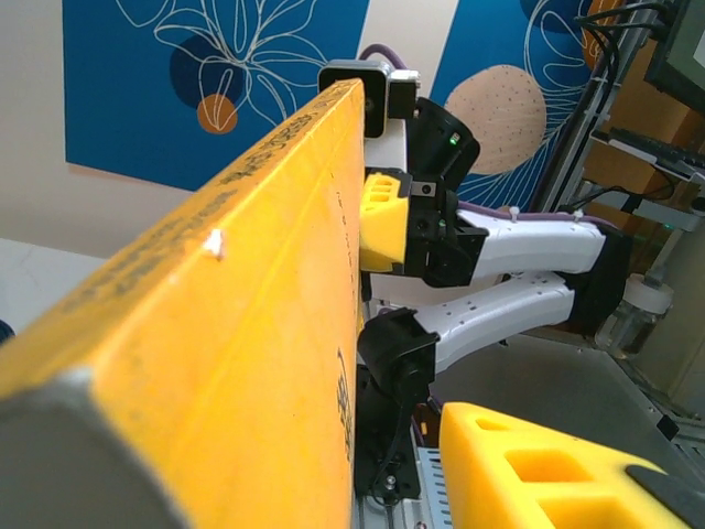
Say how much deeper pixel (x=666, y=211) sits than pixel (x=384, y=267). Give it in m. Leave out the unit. 0.497
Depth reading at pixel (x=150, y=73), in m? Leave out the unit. 0.644
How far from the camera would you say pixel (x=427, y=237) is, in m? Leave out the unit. 0.278
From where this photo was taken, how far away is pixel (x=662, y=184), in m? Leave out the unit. 0.718
